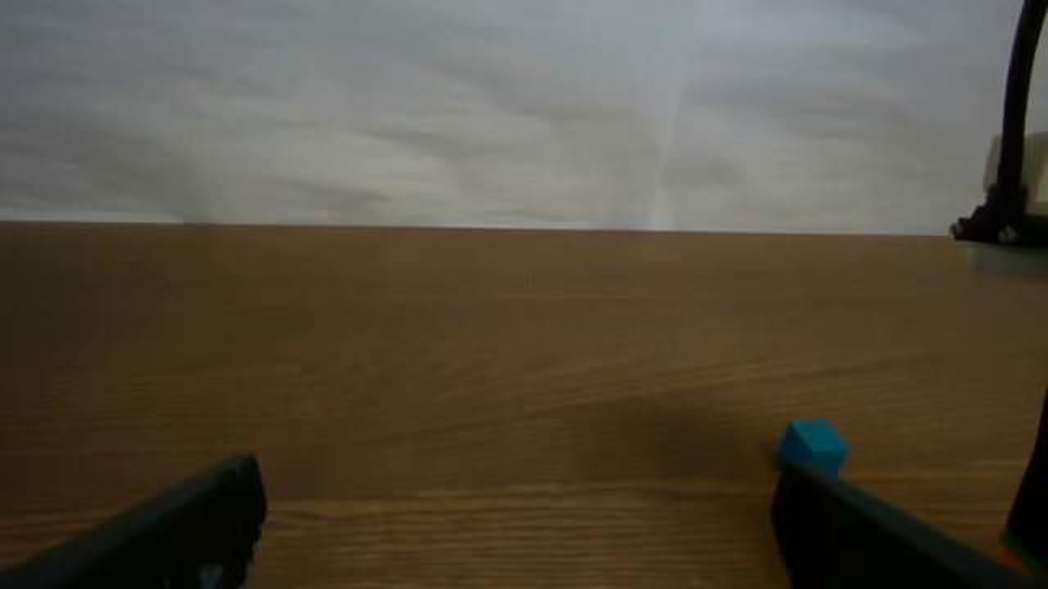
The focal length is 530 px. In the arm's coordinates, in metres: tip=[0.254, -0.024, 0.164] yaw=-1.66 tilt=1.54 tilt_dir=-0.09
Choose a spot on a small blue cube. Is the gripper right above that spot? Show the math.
Small blue cube: pixel (813, 444)
Spot straight below the gripper: below the picture
Error right in the picture ~ 0.181 m
Error up in the picture ~ 0.183 m
Picture right, in the arm's axes = (cos(yaw), sin(yaw)) = (cos(-1.66), sin(-1.66)) = (-0.089, -0.996)
Picture up, in the arm's axes = (-sin(yaw), cos(yaw)) = (0.996, -0.089)
Move = error right * picture right + error up * picture up = 0.181 * (-0.089, -0.996) + 0.183 * (0.996, -0.089) = (0.166, -0.197) m
Target = tip + move = (0.254, -0.024) + (0.166, -0.197) = (0.420, -0.221) m
Length of the move = sqrt(0.166**2 + (-0.197)**2) = 0.258 m
Lined up (within 0.02 m)? 0.258 >= 0.02, so no
